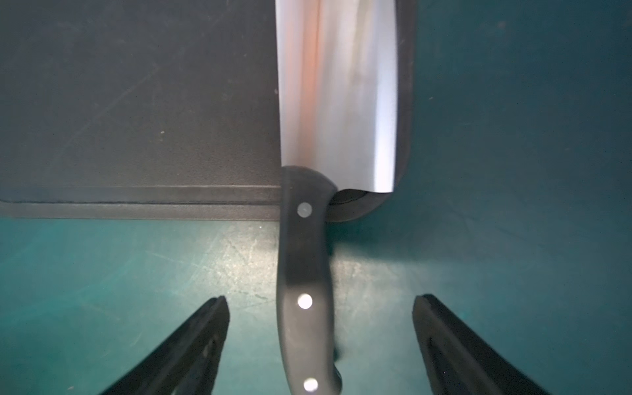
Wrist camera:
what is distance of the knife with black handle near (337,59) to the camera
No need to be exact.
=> around 0.13m
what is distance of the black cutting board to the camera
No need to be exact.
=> around 0.14m
